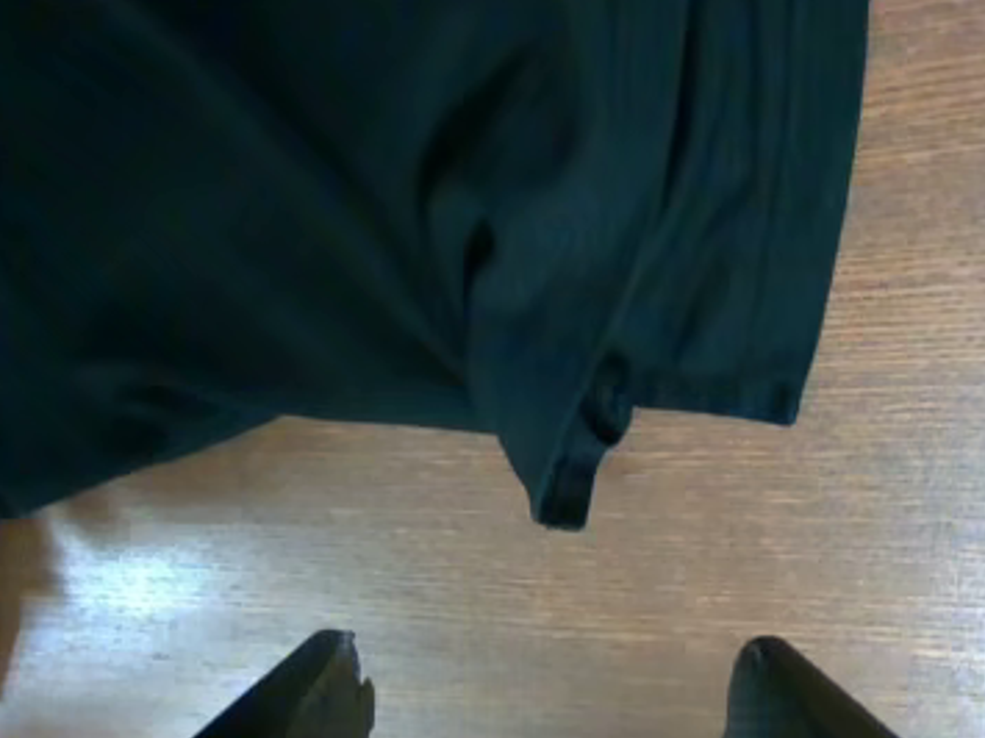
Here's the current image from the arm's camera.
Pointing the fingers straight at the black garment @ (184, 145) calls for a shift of 4.7 inches to the left and 0.4 inches up.
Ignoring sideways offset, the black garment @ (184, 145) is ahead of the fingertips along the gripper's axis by 8.8 inches.
